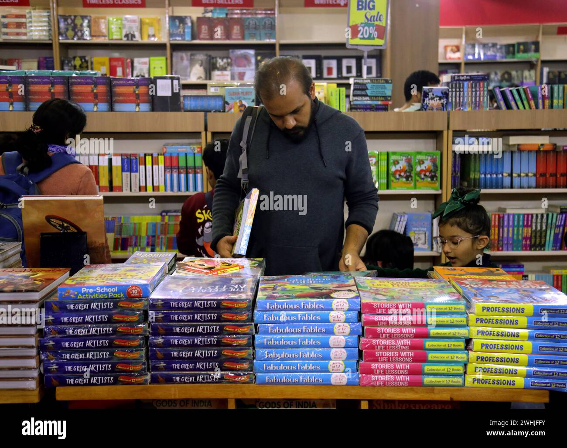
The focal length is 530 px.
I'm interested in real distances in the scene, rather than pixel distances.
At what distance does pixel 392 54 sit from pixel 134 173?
3.50 m

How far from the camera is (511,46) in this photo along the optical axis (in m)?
7.95

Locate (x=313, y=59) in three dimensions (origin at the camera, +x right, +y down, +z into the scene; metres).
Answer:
(0.38, -2.11, 6.82)

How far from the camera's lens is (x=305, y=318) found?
1260mm

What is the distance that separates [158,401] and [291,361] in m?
0.36

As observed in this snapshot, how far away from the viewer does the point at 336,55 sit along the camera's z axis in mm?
7023

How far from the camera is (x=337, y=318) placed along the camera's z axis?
1.26 meters

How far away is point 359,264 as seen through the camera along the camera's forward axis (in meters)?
1.83

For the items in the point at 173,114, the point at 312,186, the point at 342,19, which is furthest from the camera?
the point at 342,19

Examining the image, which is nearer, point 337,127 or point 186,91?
point 337,127

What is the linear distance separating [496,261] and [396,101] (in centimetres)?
256

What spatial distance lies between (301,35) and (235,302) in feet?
20.9

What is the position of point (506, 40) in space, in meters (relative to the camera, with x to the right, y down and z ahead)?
(3.48, -2.87, 8.29)

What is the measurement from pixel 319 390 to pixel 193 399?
0.32 m

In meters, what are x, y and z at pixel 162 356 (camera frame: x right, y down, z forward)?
(-0.29, 0.32, 1.27)

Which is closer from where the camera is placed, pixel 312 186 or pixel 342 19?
pixel 312 186

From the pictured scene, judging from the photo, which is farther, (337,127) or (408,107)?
(408,107)

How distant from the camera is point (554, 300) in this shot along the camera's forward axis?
1.29m

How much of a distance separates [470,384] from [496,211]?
333 cm

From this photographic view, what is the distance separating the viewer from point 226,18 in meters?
6.66

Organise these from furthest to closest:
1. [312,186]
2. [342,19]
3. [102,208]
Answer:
[342,19] > [312,186] > [102,208]

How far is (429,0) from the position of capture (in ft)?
19.4

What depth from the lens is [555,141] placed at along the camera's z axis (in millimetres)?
4254
